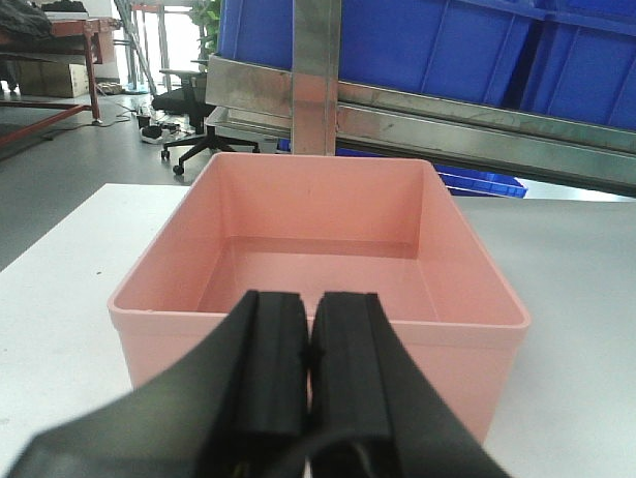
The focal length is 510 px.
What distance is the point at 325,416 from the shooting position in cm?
7.8

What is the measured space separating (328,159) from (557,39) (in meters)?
0.43

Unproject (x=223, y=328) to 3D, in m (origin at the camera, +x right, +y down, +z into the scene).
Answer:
(-0.018, 0.017, 0.097)

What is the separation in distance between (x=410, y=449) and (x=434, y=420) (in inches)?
0.46

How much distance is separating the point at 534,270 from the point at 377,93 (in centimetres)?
32.2

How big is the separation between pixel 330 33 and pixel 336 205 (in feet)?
0.83

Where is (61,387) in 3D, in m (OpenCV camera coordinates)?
(-0.187, 0.108, 0.375)

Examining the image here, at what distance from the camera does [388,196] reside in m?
0.55

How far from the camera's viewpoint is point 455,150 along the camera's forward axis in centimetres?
76.6

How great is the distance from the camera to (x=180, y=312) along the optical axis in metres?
0.28

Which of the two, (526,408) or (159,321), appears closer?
(159,321)

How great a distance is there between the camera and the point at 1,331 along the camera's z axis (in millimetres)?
423

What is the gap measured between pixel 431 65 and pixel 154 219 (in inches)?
17.33

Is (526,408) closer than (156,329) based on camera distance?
No

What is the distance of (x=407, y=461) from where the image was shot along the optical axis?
0.208ft

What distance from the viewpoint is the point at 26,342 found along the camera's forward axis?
41.3 cm

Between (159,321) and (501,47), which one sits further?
(501,47)

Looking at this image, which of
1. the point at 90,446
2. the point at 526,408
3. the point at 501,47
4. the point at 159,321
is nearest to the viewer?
the point at 90,446

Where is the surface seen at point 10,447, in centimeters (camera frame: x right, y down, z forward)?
(-19.5, 13.2, 32.7)

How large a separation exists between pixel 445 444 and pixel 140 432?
39 millimetres

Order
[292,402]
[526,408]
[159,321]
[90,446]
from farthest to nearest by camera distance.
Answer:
1. [526,408]
2. [159,321]
3. [292,402]
4. [90,446]

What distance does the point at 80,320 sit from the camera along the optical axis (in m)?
0.44

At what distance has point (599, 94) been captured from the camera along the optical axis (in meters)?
0.76
